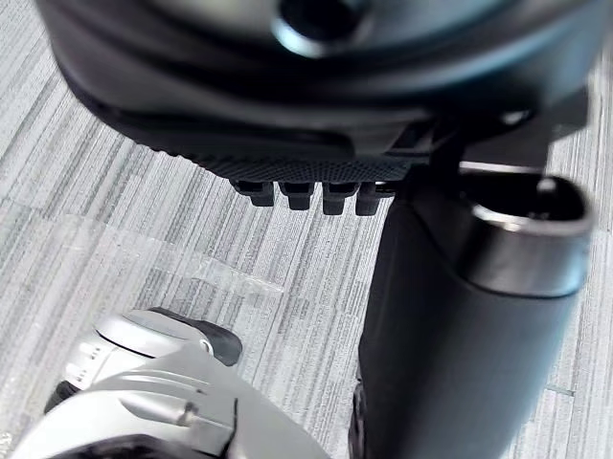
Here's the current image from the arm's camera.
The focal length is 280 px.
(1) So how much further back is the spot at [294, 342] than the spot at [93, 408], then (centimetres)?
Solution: 45.7 centimetres.
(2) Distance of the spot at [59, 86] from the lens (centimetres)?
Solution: 54.2 centimetres.
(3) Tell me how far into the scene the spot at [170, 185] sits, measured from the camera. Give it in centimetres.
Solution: 56.1 centimetres.
